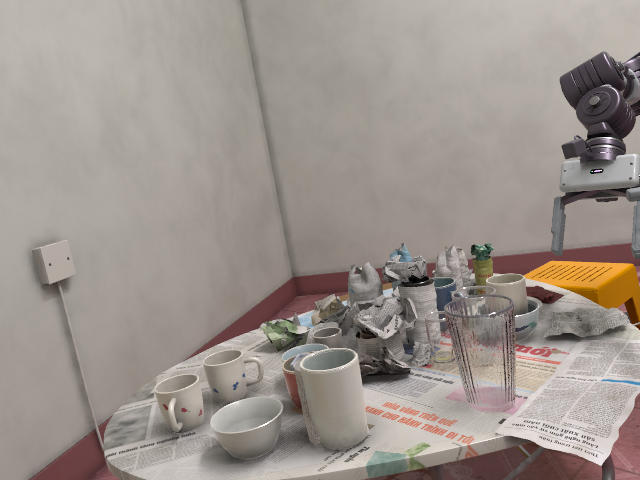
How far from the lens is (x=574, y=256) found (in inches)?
94.54

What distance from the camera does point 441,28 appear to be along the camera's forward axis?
2384mm

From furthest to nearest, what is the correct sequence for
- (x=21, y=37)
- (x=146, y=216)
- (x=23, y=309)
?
(x=146, y=216)
(x=21, y=37)
(x=23, y=309)

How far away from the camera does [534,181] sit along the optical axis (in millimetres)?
2397

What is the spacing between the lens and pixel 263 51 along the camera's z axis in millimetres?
2636

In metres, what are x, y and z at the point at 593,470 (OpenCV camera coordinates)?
(0.530, 0.447, 1.101)

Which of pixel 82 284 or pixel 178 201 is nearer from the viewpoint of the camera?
pixel 82 284

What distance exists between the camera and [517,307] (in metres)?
0.961

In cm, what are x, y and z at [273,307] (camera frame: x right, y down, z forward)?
(-20.9, 30.3, 255.1)

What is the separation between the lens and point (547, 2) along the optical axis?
2247 mm

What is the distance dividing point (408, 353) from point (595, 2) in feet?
6.146

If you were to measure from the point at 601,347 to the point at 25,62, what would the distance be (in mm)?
1394

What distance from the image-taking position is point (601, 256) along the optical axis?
2369 mm

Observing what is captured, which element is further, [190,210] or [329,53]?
[329,53]

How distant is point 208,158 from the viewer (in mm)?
2173

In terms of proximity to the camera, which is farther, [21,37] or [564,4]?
[564,4]

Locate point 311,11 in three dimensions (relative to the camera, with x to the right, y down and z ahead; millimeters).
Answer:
(-38, -1019, 2532)

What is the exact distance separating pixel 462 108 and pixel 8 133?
176.1cm

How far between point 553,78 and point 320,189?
3.614 feet

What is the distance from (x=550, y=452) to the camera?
3.881 ft

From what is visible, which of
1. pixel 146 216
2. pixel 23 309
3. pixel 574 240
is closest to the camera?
pixel 23 309

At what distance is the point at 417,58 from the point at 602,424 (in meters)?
2.018

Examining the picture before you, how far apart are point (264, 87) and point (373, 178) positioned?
0.671m
